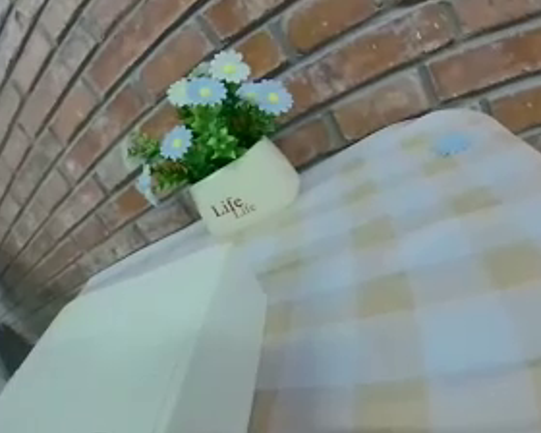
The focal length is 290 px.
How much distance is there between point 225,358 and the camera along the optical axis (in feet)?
0.436

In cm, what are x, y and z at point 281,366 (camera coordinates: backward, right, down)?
(-15.9, 1.0, 8.6)

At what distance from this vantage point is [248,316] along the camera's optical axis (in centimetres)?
16.7

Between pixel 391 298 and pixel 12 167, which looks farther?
pixel 12 167

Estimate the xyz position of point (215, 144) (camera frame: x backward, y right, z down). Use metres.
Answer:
(-0.290, -0.051, -0.072)

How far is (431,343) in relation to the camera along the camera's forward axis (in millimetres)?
130

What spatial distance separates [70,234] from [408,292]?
0.646 metres

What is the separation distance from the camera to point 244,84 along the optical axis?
0.932 feet

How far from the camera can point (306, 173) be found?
398mm

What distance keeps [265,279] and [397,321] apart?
4.68 inches

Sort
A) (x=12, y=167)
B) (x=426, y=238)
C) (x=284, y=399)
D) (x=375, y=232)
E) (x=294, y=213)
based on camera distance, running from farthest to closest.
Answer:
(x=12, y=167)
(x=294, y=213)
(x=375, y=232)
(x=426, y=238)
(x=284, y=399)

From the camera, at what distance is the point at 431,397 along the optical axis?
0.107 metres

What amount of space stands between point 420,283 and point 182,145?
0.234 metres

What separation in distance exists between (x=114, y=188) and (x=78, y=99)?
0.162 meters

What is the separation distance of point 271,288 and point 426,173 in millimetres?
166

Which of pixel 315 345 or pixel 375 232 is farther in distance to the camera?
pixel 375 232

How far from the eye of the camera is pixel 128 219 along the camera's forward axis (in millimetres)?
504

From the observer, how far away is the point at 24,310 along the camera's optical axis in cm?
80.0

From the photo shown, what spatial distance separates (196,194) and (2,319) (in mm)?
1337

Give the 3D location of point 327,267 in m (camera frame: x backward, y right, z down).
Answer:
(-0.218, 0.042, 0.036)

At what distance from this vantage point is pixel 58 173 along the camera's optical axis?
1.558ft

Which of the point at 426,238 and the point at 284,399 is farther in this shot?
the point at 426,238

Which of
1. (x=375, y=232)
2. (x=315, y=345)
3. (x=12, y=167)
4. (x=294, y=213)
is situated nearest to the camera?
(x=315, y=345)
